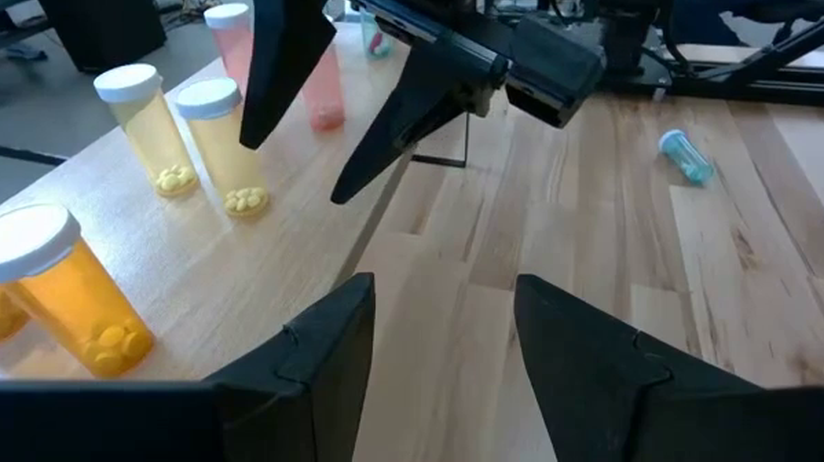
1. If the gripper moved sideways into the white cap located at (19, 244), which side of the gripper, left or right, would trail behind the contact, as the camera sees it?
right
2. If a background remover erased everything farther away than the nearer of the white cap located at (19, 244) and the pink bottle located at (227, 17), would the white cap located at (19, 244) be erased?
no
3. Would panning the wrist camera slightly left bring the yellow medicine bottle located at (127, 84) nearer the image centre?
yes
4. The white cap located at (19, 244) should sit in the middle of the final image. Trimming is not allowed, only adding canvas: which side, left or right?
left
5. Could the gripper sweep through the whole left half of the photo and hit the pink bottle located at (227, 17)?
yes
